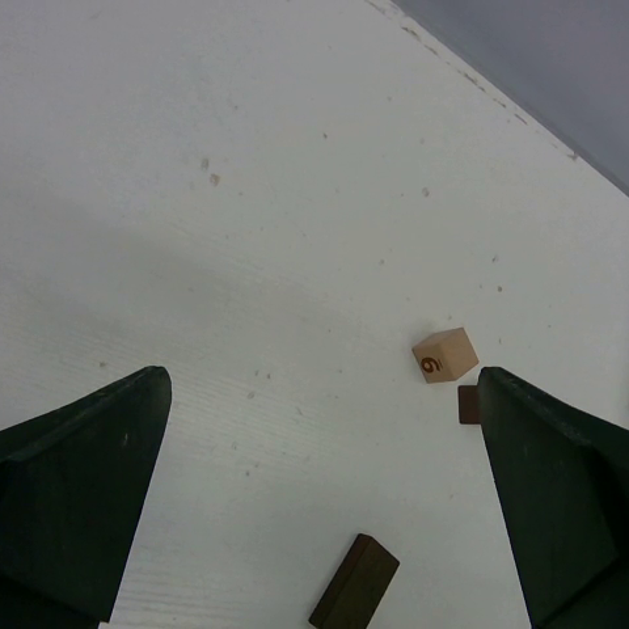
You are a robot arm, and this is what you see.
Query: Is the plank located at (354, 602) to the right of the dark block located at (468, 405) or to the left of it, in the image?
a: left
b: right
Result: a
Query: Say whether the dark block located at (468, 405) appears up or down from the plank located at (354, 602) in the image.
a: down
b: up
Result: b
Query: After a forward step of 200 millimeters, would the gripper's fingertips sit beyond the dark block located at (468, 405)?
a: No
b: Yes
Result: b
